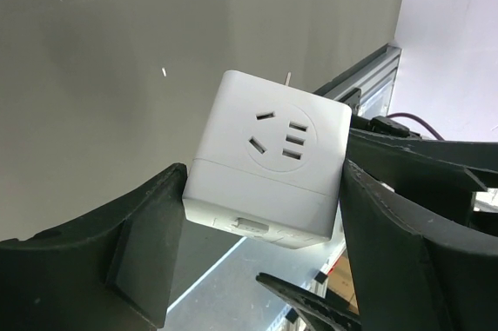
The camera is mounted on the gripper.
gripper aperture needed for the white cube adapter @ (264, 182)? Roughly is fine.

Around 6 cm across.

